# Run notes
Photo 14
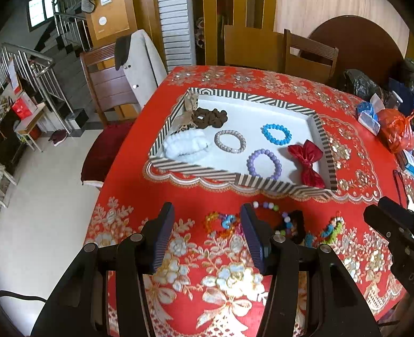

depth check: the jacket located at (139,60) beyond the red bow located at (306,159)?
yep

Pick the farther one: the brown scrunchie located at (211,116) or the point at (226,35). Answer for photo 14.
the point at (226,35)

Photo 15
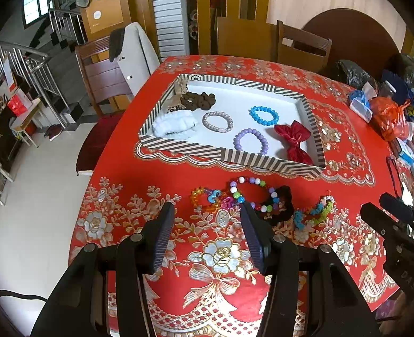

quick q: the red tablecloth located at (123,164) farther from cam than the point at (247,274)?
yep

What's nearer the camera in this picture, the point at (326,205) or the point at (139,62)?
the point at (326,205)

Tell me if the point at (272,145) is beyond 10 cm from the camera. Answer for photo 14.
yep

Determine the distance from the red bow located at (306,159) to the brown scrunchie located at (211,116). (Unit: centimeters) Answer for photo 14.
20.5 cm

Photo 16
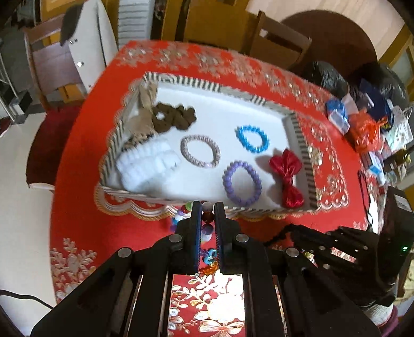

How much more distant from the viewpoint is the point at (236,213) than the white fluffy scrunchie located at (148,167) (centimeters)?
4.5 cm

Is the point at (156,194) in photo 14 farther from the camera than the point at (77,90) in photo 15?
nope

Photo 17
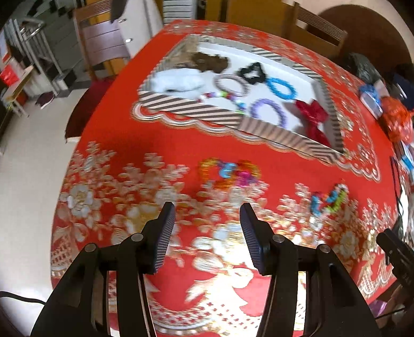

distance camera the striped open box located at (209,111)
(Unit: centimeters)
20.3 cm

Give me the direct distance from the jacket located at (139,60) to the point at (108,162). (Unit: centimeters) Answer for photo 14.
53.0 cm

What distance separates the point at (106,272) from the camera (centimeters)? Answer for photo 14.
6.2 cm

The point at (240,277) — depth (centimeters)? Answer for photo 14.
18.5 cm

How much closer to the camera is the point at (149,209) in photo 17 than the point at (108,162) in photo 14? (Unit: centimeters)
51.8 cm

